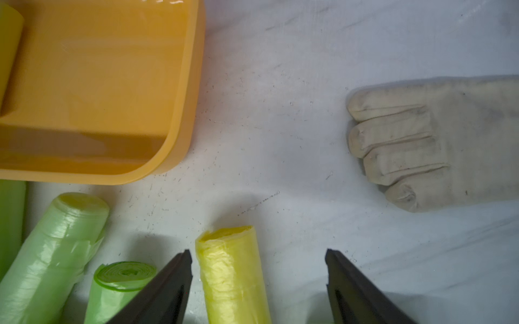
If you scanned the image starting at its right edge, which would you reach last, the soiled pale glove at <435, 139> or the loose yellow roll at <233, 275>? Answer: the loose yellow roll
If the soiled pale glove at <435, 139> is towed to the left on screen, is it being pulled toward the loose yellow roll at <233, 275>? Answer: yes
